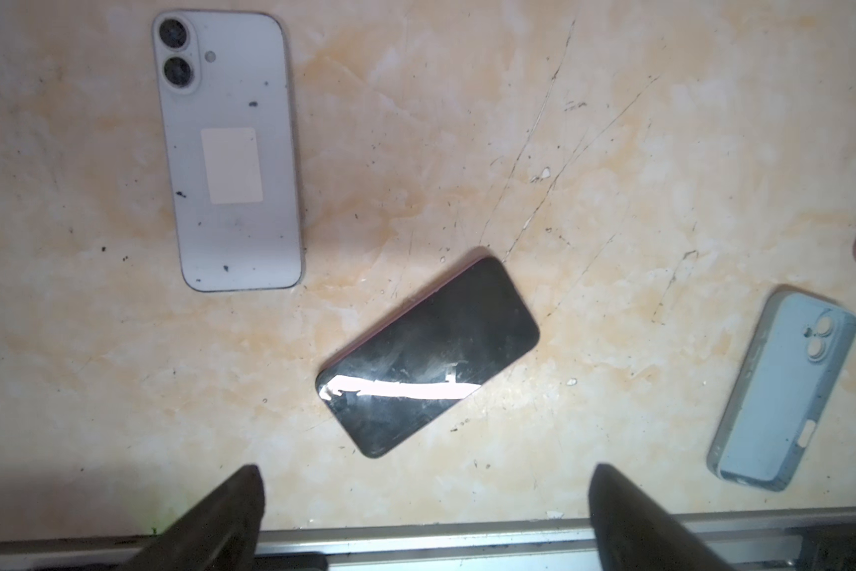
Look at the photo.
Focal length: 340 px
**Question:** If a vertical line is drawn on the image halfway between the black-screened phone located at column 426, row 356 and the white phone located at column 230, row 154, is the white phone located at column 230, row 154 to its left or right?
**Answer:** left

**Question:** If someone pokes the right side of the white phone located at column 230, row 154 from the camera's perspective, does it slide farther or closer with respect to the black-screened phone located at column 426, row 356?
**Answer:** farther

